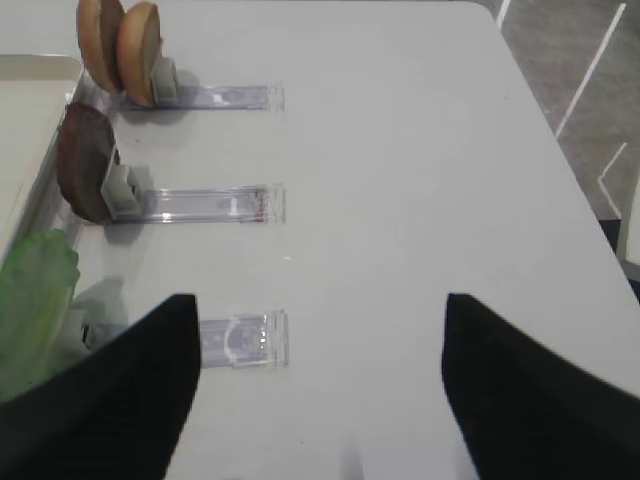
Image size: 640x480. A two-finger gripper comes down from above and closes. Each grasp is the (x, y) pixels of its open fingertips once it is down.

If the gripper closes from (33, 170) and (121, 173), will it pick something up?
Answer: Yes

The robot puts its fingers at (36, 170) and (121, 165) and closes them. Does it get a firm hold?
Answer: Yes

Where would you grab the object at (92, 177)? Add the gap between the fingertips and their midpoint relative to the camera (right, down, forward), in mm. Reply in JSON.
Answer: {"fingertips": [[43, 147], [128, 149]], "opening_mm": 61, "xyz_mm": [-175, -56, 362]}

